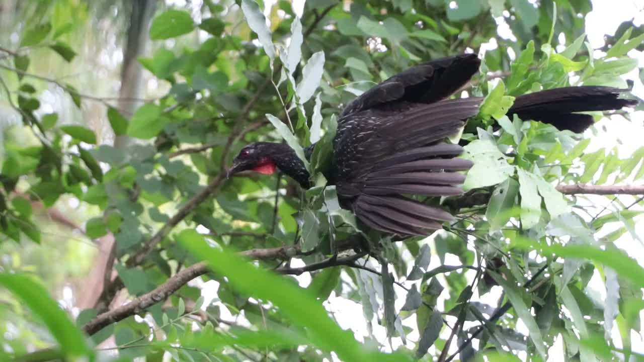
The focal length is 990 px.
Looking at the black bird at pixel x=415, y=141, how wide is it, in feet? Roughly is fine. Answer: Approximately 1 ft
